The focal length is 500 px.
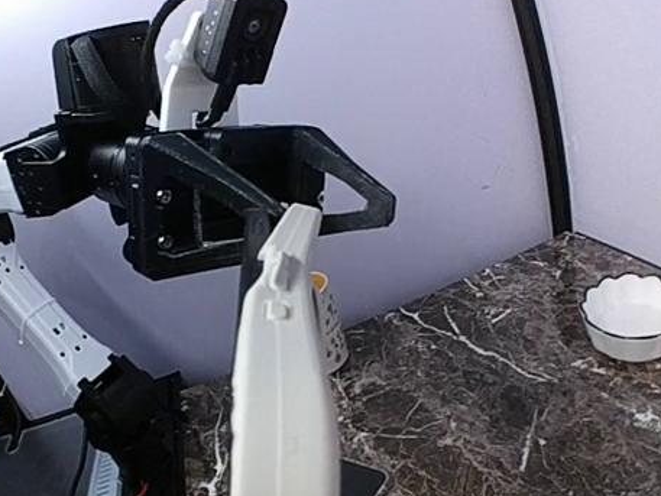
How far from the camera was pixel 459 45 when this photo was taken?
0.72 meters

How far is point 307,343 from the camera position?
73 mm

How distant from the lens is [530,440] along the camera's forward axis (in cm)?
44.2

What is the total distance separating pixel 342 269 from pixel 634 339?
1.424ft

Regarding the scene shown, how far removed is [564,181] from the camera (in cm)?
82.4

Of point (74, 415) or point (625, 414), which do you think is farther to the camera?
point (74, 415)

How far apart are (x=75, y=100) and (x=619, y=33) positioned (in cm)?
69.0

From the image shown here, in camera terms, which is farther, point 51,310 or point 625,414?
point 51,310

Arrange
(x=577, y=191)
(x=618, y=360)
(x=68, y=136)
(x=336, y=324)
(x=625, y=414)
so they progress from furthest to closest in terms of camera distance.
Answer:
(x=577, y=191)
(x=336, y=324)
(x=618, y=360)
(x=625, y=414)
(x=68, y=136)

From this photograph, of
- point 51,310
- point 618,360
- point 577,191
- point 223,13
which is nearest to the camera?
point 223,13

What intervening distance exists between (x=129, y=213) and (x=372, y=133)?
1.787ft

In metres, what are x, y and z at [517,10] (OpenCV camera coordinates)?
(0.319, -0.392, 0.727)

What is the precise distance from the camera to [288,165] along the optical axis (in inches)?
11.03

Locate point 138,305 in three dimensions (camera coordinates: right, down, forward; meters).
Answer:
(-0.277, 0.084, 0.676)

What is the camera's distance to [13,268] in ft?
1.51

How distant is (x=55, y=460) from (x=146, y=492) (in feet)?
0.66

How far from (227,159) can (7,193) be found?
0.772ft

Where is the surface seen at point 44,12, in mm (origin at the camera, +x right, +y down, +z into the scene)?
(-367, -316, 524)

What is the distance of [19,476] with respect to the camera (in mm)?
547

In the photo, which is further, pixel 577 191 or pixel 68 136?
pixel 577 191

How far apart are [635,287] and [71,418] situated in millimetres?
828

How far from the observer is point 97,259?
0.64 metres

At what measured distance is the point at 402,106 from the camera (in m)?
0.72
